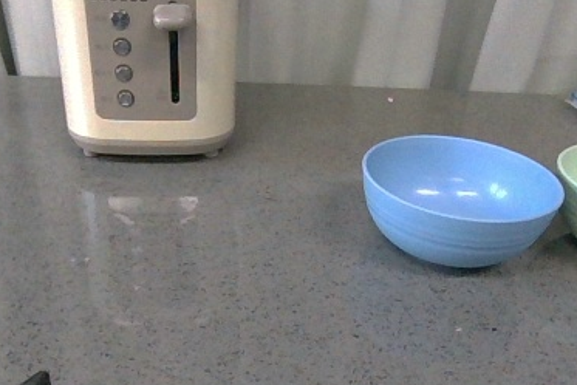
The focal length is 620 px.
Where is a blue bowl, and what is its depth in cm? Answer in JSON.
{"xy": [457, 201], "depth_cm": 47.5}
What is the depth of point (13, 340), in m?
0.344
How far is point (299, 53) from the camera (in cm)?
76.1
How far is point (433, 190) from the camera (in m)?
0.481
